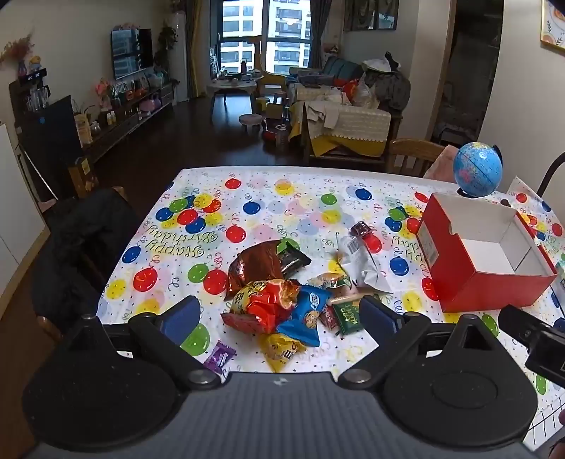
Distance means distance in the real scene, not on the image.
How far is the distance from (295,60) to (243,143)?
109.03 inches

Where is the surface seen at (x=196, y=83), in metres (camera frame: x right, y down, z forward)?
(-1.527, -2.779, 4.086)

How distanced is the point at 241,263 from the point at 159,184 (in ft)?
6.33

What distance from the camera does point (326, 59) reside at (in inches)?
154.14

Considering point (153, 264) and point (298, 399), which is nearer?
point (298, 399)

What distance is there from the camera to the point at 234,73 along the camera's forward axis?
3371 millimetres

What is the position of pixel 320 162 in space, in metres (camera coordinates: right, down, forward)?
(0.349, -0.647, 2.264)

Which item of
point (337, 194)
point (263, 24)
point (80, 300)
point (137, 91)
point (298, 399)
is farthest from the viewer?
point (263, 24)

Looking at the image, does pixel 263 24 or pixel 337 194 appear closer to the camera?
pixel 337 194

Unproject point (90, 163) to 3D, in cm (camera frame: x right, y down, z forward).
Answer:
(-167.2, -63.3, 182.1)

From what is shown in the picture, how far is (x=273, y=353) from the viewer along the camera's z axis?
0.31 m

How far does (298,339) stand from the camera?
329mm

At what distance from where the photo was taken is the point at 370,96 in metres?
1.89

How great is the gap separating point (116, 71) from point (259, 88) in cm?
243.2

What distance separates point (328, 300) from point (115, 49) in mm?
3787

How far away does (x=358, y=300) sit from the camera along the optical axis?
0.39 meters

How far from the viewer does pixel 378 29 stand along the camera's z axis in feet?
6.87

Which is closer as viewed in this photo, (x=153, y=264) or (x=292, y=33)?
(x=153, y=264)

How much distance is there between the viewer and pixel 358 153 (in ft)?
6.97

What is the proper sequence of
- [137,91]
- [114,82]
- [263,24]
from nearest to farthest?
[114,82], [137,91], [263,24]

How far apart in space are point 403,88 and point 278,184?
1853 mm

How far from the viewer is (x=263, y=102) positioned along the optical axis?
3387mm

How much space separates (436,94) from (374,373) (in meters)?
2.52
